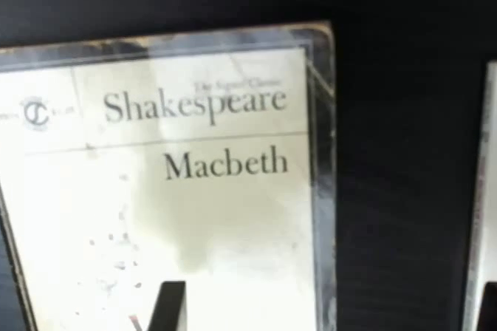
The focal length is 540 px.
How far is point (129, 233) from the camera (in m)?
0.187
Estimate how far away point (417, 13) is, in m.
0.169
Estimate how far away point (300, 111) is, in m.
0.173
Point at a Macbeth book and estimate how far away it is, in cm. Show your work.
Position in the image: (157, 134)
Endpoints: (8, 247), (334, 222)
Span in the image = sqrt((334 - 8)^2 + (247 - 222)^2) = 327 px
True span: about 11.3 cm
Distance from the camera = focal length * true span / span in the image = 540 * 11.3 / 327 = 18.7 cm
